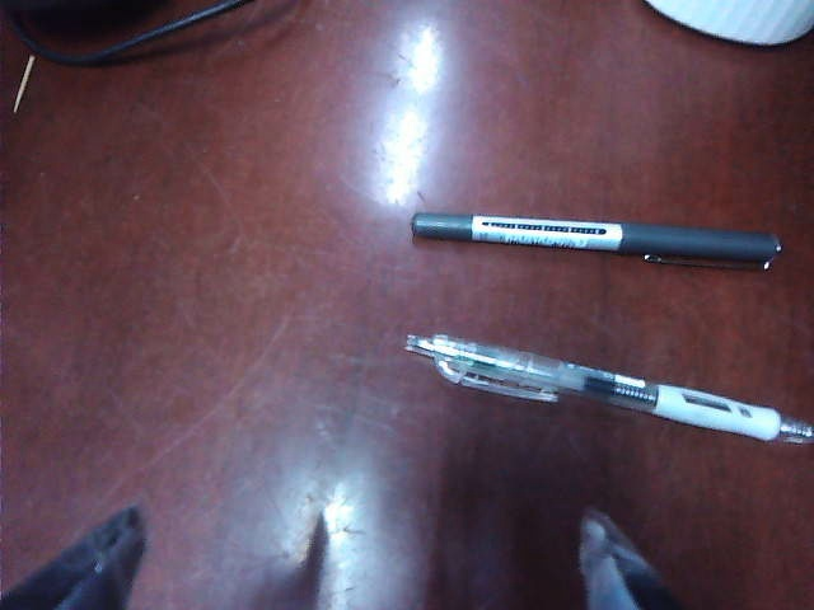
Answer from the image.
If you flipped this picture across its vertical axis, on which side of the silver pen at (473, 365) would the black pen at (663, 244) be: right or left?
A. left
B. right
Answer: A
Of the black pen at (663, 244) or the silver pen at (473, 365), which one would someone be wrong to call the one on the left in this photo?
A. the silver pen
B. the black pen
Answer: B
